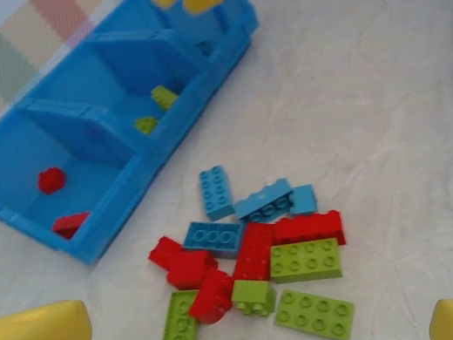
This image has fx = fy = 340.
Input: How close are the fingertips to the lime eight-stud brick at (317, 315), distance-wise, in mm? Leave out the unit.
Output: 218
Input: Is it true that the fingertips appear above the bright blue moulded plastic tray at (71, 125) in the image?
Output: no
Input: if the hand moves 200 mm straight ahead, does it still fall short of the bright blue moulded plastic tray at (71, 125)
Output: yes
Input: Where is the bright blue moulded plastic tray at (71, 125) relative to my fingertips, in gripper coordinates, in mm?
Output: 244 to the left / 48 down / 372 forward
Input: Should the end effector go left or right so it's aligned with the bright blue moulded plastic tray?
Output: left
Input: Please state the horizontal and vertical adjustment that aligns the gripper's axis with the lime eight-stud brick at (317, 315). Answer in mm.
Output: 51 to the right / 152 down
